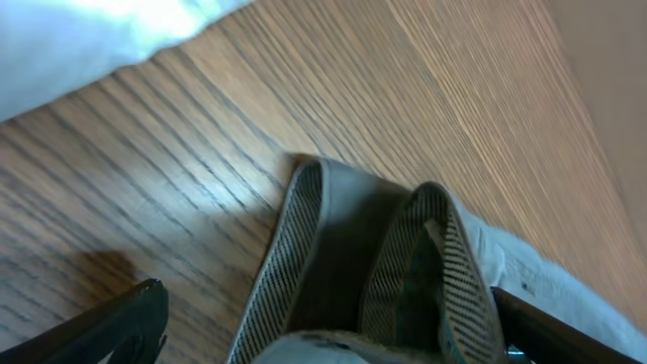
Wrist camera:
Of the pair pixel <144, 256> and pixel <618, 173>, the one farther out is pixel <618, 173>.
From the lens, pixel <107, 231> is about 11 cm away.
Checking pixel <246, 322> against pixel <400, 115>, the farther from the camera turns out to be pixel <400, 115>.
The Euclidean distance from pixel <107, 231> to pixel <18, 192> measures 3 cm.
Pixel <18, 192> appears at a camera distance of 10 cm.
Measured from the camera, pixel <41, 262> is 10 cm away.
The real-world distance between pixel <144, 256> and pixel <246, 322> is approximately 5 cm.
